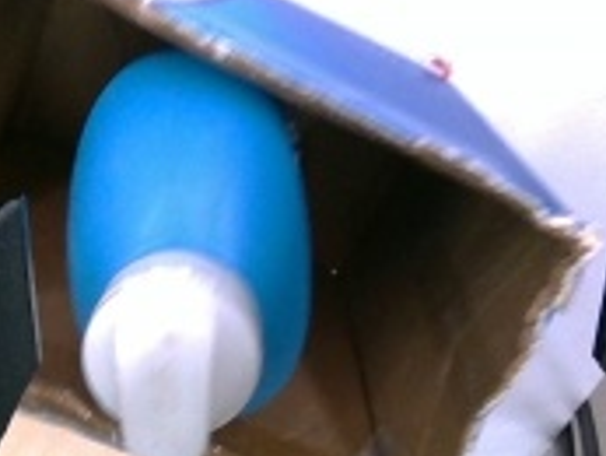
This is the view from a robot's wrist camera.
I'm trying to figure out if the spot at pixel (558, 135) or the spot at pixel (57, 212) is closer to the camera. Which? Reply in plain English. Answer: Of the spot at pixel (558, 135) and the spot at pixel (57, 212), the shallower in depth is the spot at pixel (57, 212).
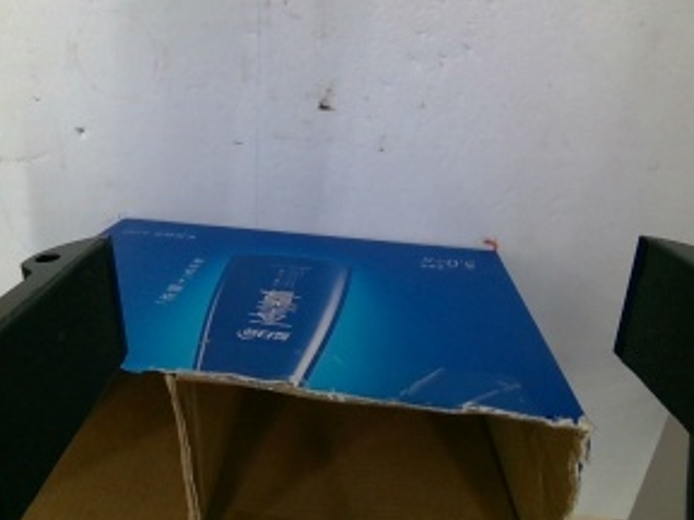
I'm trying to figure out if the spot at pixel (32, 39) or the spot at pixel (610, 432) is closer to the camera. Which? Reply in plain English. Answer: Of the spot at pixel (32, 39) and the spot at pixel (610, 432), the shallower in depth is the spot at pixel (32, 39).
